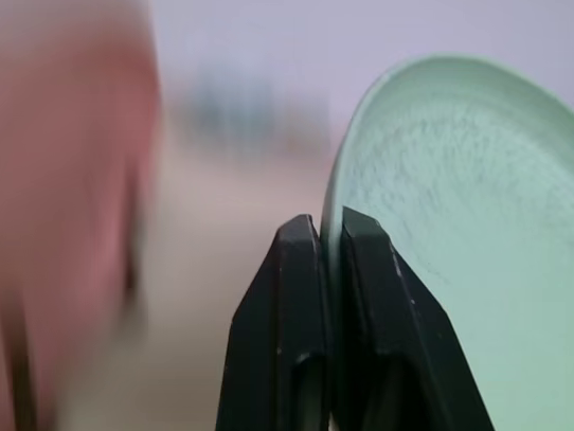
Prompt: What depth would a depth sensor at the camera report for the spot at (394, 160)? Answer in a sentence.
Response: I'd say 13.4 cm.

Prompt: What depth would a depth sensor at the camera report for the spot at (497, 70)? Answer in a sentence.
Response: I'd say 16.8 cm.

Prompt: What depth would a depth sensor at the camera report for the green plate @ (485, 256)? Answer in a sentence.
Response: I'd say 14.4 cm.

Prompt: What depth would a depth sensor at the camera report for the spot at (528, 138)? Answer in a sentence.
Response: I'd say 18.3 cm.

